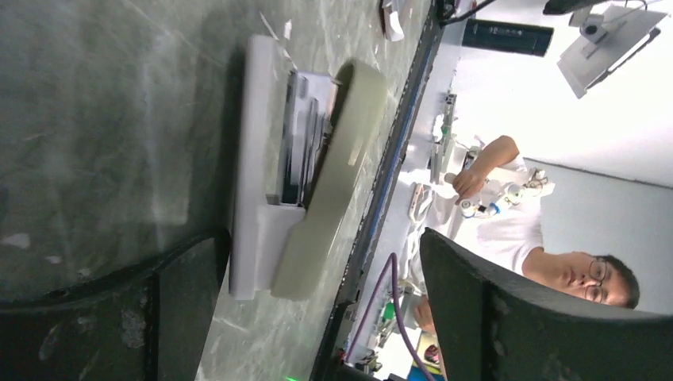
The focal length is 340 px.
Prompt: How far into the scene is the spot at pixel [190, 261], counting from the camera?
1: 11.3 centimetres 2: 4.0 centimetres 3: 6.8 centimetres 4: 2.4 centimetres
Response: 1

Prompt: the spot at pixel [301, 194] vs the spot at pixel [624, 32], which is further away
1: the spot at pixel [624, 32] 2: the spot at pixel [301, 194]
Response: 1

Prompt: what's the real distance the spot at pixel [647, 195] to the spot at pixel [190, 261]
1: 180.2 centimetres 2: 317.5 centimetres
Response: 2

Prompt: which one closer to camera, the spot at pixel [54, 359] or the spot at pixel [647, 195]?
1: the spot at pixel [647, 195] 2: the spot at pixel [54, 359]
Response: 2

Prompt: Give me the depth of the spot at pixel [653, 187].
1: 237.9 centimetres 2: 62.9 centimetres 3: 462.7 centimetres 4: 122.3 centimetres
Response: 1

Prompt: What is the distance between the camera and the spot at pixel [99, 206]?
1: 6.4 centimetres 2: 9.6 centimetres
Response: 2

